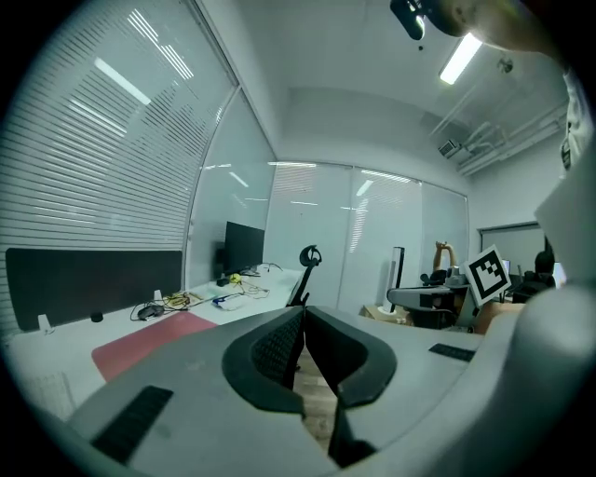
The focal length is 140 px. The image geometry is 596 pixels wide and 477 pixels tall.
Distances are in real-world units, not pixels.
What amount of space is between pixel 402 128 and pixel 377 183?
128.3 centimetres

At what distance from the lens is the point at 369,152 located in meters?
1.811

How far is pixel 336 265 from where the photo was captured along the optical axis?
183.4 cm

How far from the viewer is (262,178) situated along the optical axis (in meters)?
1.598

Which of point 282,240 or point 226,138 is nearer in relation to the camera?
point 226,138

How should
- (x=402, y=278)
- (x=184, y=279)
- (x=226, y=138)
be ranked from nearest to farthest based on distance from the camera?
(x=184, y=279), (x=226, y=138), (x=402, y=278)

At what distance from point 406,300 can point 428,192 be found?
2.586 meters

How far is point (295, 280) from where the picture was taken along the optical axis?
4.446 feet

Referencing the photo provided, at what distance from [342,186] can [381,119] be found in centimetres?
150.5

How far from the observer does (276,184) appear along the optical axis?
6.410ft

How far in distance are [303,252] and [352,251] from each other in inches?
40.08

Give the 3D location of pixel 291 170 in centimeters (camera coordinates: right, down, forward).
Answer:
(-12.5, -100.2, 194.6)

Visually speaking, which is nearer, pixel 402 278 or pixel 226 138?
pixel 226 138

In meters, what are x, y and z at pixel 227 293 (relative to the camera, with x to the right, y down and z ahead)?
(-0.434, 0.328, 0.754)

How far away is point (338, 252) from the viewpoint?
1.839m

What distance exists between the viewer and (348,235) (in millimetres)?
1837

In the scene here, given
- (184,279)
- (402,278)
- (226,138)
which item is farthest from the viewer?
(402,278)

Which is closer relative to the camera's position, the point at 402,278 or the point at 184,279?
the point at 184,279

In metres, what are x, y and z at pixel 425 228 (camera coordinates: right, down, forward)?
(1.893, -0.142, 1.726)

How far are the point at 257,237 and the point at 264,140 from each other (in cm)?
118.2

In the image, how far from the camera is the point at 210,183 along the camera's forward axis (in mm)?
829

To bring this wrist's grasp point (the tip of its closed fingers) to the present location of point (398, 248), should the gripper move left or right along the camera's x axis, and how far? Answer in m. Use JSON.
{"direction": "right", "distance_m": 1.177}

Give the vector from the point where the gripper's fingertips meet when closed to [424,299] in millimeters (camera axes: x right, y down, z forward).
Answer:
(178, 39, 51)

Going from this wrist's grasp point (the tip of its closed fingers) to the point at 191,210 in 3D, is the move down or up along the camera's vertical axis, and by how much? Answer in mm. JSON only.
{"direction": "up", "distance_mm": 219}

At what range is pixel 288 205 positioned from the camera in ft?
6.322

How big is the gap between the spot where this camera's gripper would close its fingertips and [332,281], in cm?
184.9

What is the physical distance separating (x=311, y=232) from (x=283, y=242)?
0.406 m
